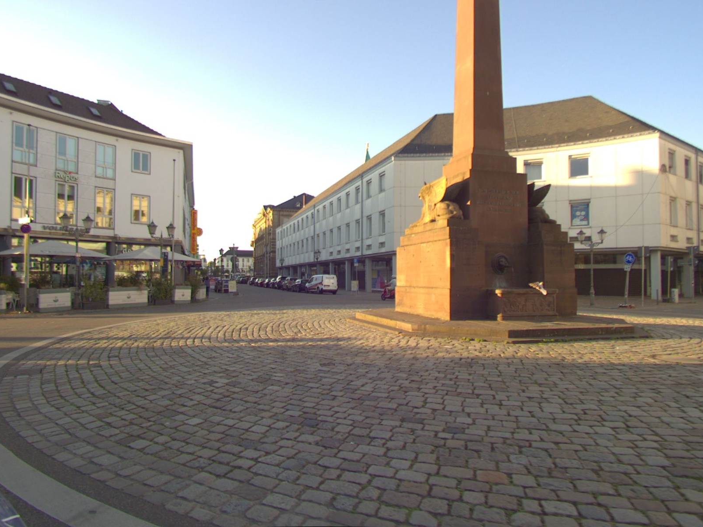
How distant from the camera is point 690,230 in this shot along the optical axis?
3534 cm

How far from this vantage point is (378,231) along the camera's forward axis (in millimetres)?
40667

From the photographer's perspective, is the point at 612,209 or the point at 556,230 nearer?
the point at 556,230

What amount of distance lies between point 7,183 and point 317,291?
81.3ft

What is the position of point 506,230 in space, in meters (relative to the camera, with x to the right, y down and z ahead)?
(3.90, -0.81, 11.35)

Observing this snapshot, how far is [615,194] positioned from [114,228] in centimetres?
3592

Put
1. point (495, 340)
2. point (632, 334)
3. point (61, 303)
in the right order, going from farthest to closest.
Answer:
point (61, 303) → point (632, 334) → point (495, 340)

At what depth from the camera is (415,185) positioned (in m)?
37.7

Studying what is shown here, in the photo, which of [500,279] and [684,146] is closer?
[500,279]

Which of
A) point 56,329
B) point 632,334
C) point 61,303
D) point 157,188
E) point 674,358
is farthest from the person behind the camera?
point 157,188

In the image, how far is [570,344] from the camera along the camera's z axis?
27.6ft

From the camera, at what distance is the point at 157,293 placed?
2248 centimetres

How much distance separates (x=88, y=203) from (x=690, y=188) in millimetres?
43955

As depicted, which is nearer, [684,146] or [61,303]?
[61,303]

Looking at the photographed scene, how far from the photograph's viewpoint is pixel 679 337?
9471 mm

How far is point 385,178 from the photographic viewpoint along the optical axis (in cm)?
3918

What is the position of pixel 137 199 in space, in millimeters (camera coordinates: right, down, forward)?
(-15091, -4396, 29917)

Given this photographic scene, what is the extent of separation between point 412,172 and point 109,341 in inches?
1231

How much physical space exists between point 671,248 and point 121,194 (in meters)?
39.3

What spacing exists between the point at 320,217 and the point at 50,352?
51567 millimetres

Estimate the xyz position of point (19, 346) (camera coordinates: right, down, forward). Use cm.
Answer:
(-731, 178, 918)

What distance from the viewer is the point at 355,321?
39.6 feet

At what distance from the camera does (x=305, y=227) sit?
67745mm
